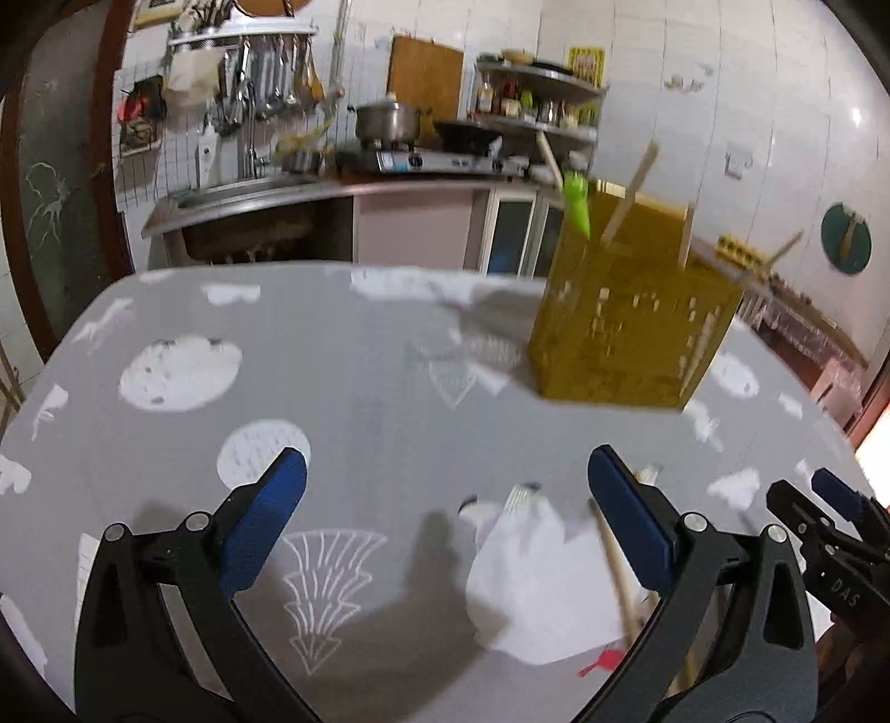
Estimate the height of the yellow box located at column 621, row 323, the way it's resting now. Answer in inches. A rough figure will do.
6
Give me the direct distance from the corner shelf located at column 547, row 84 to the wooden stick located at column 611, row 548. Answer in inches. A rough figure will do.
83
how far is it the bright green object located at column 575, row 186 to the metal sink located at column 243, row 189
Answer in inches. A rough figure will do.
41
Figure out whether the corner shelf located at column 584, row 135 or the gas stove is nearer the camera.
gas stove
